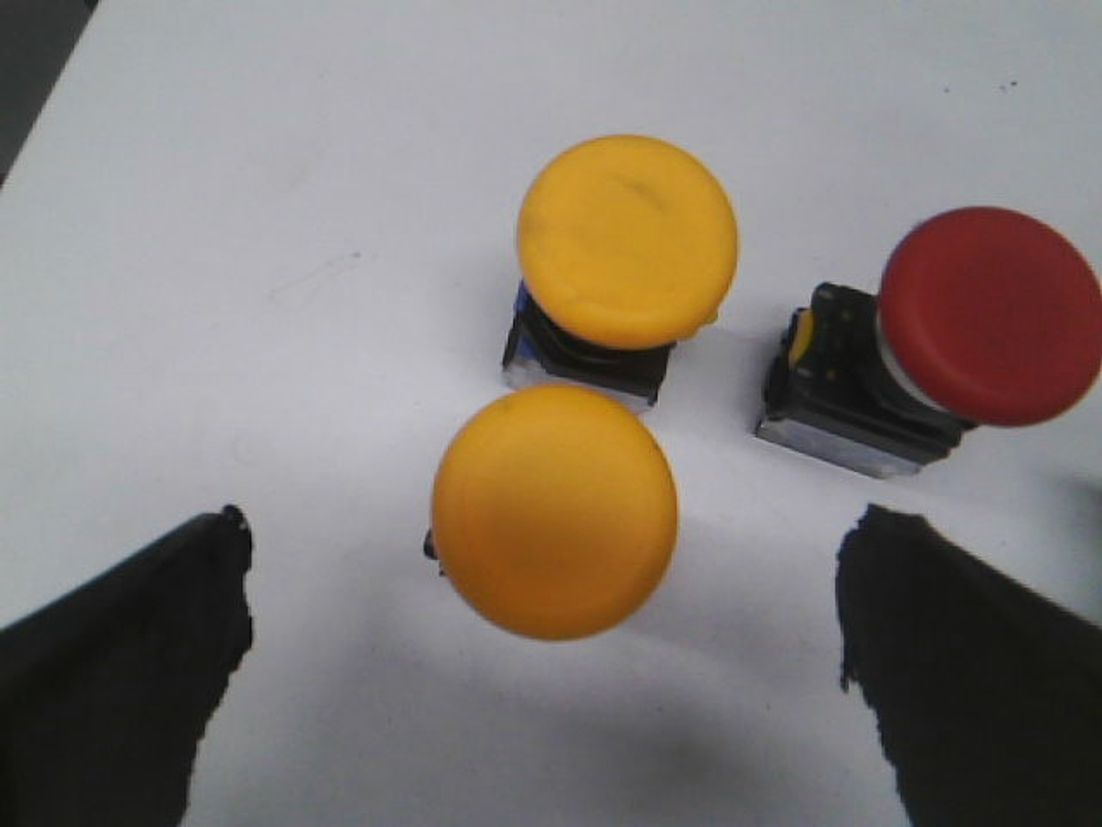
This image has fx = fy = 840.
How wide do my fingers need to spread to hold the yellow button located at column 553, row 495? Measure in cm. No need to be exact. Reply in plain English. That'd be about 4 centimeters.
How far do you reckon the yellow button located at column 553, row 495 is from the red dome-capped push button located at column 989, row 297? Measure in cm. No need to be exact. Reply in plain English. Somewhere around 8 centimeters.
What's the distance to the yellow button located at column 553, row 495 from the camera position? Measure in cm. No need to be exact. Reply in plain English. I'd estimate 13 centimeters.
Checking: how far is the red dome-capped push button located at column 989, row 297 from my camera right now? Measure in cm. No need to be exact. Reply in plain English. Roughly 14 centimeters.
